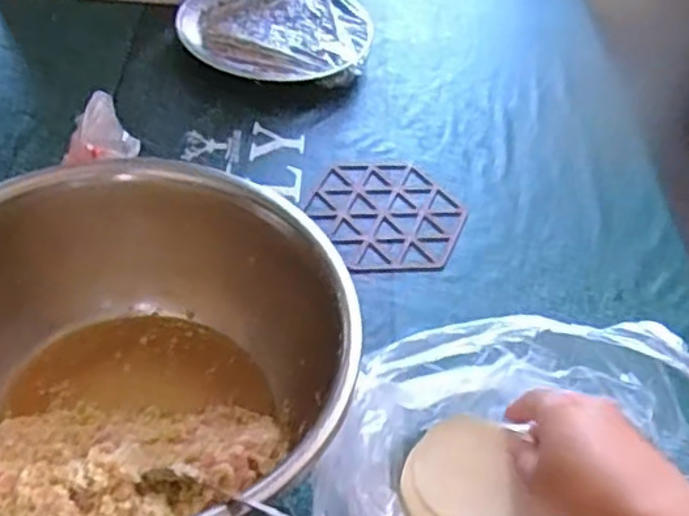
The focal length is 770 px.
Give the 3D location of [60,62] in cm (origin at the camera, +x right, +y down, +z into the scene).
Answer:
(-27.4, -18.8, 74.3)

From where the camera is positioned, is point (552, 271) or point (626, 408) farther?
point (552, 271)

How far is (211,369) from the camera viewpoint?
1.670 feet

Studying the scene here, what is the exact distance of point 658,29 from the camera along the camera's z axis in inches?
49.25

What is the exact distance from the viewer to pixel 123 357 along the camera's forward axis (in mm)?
506

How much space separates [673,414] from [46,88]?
0.592 m

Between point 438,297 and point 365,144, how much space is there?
0.598 feet

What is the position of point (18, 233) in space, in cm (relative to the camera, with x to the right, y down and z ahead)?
(-20.0, -1.5, 46.4)

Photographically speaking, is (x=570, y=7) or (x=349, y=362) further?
(x=570, y=7)

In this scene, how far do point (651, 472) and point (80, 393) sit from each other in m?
0.340

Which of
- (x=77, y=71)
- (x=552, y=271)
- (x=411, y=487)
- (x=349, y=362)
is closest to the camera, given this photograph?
(x=349, y=362)

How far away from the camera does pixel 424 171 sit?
677 mm

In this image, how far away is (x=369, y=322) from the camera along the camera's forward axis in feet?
1.831

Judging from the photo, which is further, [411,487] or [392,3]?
[392,3]

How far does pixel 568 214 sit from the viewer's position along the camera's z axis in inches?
25.78

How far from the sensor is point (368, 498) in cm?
41.1

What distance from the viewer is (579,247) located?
631mm

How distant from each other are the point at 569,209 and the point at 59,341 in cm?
42.3

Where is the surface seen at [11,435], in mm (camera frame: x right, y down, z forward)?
(-195, 104, 434)

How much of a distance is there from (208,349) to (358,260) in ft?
0.461

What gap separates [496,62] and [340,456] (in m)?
0.529

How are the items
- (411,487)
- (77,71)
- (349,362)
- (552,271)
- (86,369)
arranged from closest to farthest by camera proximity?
(349,362) < (411,487) < (86,369) < (552,271) < (77,71)

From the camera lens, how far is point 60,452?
16.20 inches
